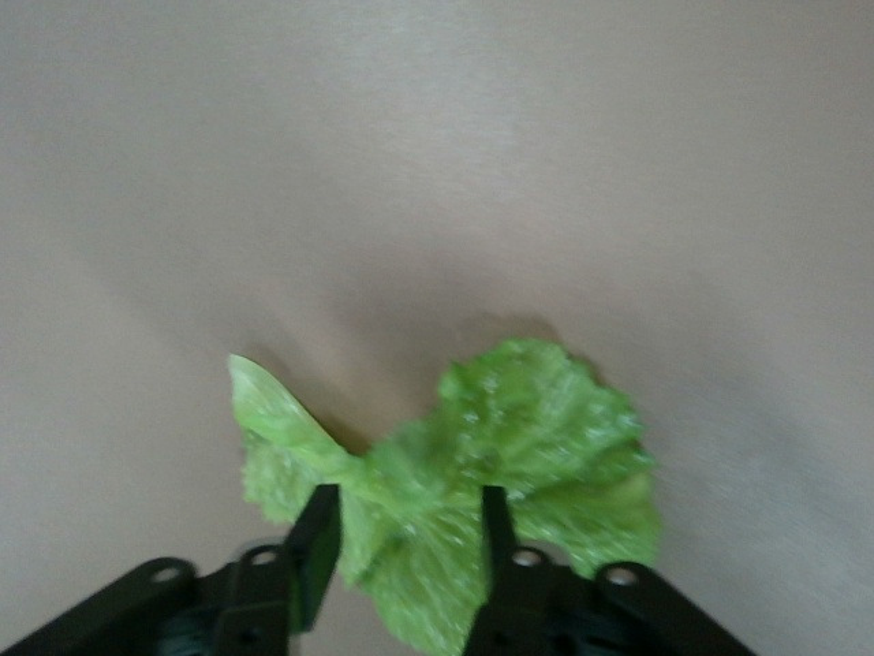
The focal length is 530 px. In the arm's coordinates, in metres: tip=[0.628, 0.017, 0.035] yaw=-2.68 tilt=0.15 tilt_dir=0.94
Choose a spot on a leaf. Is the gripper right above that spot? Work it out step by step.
Leaf: pixel (459, 480)
Spot straight below the gripper: (423, 492)
Gap right in the image ≈ 0.013 m
Gap up in the image ≈ 0.003 m
Image right, in the arm's axes = (cos(yaw), sin(yaw)) = (cos(-2.68), sin(-2.68)) = (-0.895, -0.445)
Image up, in the arm's axes = (-sin(yaw), cos(yaw)) = (0.445, -0.895)
Move = gap right × image right + gap up × image up = 0.013 × (-0.895, -0.445) + 0.003 × (0.445, -0.895) = (-0.010, -0.008) m
Goal = tip + move = (0.628, 0.017) + (-0.010, -0.008) = (0.618, 0.009) m
Distance to move = √((-0.010)² + (-0.008)²) = 0.013 m
Lined up (within 0.02 m)? 0.013 < 0.02, so yes
